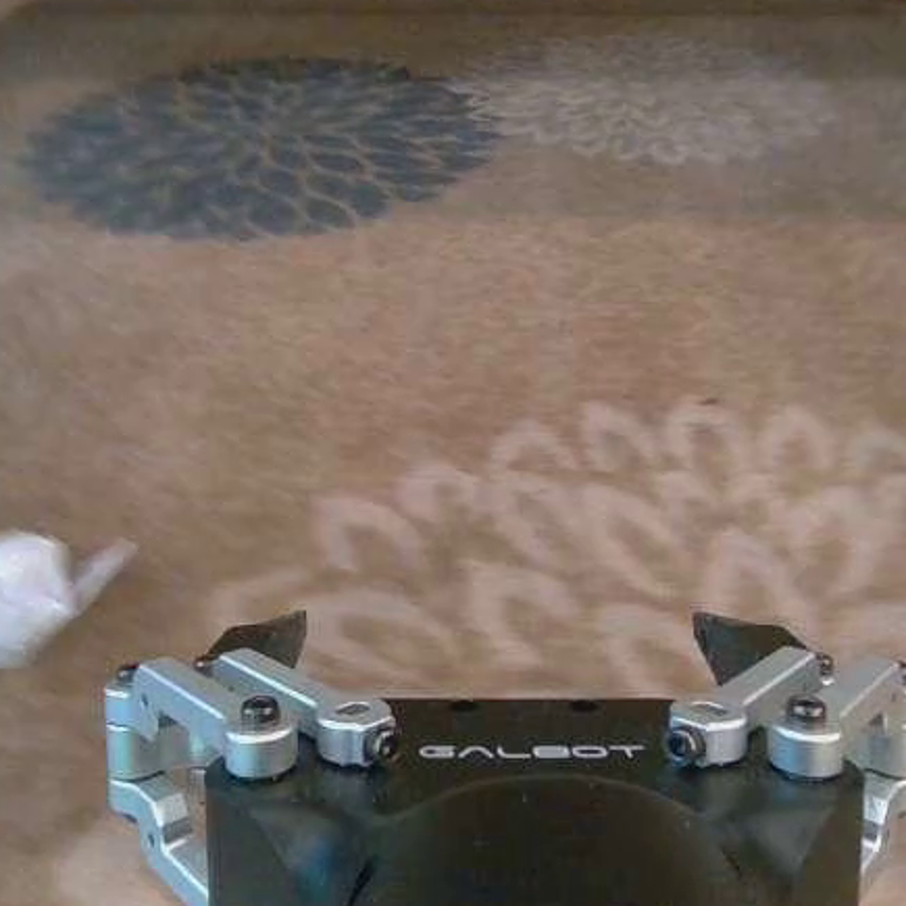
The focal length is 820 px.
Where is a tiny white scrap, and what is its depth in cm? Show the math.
Pixel: (5, 592)
Opposite edges: (26, 532), (26, 661)
Span in the image = 661 − 532 = 129 px
Real span ≈ 4.8 cm
Distance = focal length × real span / span in the image = 820 × 4.8 / 129 = 30.5 cm
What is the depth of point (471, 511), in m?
0.36
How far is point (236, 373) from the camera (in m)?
0.43
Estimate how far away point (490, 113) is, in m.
0.71
